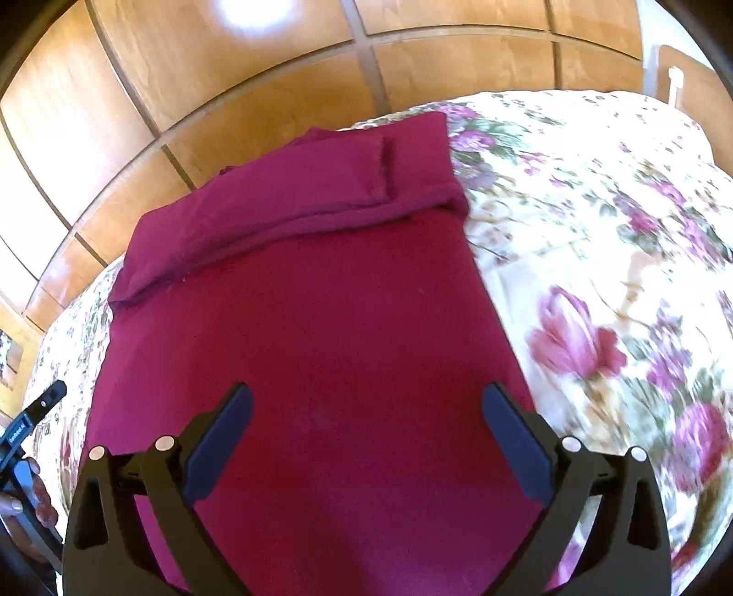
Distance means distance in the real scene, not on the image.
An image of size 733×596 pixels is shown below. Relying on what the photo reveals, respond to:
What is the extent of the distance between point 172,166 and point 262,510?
544mm

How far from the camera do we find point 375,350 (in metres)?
0.129

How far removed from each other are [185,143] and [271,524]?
537 millimetres

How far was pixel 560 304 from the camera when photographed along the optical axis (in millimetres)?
130

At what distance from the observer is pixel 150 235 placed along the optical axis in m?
0.261

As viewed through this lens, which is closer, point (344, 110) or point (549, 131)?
point (549, 131)

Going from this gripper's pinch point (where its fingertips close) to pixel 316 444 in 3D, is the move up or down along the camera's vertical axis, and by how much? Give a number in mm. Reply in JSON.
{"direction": "down", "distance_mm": 23}

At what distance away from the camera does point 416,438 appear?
103 millimetres

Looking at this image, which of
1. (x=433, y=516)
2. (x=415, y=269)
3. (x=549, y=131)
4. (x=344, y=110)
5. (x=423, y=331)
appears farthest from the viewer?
(x=344, y=110)

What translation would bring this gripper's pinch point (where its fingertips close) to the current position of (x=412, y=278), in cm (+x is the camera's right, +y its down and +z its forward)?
(2.4, -5.2, 1.8)

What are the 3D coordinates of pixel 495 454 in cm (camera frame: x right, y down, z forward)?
(5.1, 5.8, 9.2)

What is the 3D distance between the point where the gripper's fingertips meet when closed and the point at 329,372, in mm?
19

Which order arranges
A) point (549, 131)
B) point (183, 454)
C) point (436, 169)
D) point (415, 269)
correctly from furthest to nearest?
point (549, 131), point (436, 169), point (415, 269), point (183, 454)

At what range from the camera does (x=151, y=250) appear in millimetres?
251

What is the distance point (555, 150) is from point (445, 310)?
251 mm

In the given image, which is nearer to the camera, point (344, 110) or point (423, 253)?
point (423, 253)

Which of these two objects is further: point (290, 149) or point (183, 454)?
point (290, 149)

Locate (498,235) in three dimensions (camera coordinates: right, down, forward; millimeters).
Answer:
(91, -49, 173)

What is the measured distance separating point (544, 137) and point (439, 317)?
28.3 cm

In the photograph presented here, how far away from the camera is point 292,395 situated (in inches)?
5.03

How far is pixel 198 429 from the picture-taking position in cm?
7.2

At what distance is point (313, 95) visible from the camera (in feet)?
1.148

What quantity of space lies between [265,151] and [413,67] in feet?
0.944

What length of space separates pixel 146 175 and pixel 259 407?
1.750 feet

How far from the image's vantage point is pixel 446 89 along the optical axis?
36.0 centimetres

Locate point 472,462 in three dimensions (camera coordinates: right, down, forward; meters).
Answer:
(0.042, 0.060, 0.092)

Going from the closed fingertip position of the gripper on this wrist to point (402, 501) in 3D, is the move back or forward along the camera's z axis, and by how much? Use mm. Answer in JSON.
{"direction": "back", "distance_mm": 39}
